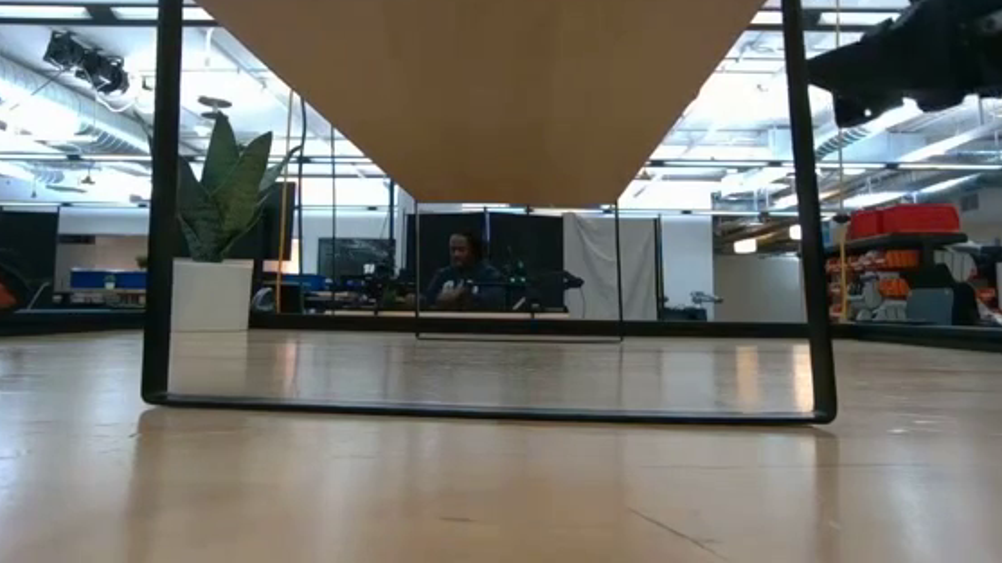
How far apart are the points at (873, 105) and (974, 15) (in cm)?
7.1
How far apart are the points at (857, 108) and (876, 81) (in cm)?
11.2
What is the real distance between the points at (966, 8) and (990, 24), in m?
0.03
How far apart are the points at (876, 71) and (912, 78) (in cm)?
2.0
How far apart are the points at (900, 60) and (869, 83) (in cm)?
2.3
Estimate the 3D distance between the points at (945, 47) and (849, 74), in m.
0.05
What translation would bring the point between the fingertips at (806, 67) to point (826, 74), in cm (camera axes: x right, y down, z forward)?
0.9, 0.6, -0.6
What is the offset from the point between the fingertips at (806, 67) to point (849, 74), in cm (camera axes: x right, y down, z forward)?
2.2, 0.7, -0.9
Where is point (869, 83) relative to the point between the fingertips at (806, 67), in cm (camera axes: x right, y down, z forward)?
3.3, 1.3, -1.1
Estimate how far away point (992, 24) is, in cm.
32.6
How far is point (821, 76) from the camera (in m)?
0.37
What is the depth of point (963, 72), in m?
0.34
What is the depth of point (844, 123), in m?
0.45
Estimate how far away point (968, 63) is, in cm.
34.1
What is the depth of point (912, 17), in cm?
35.2
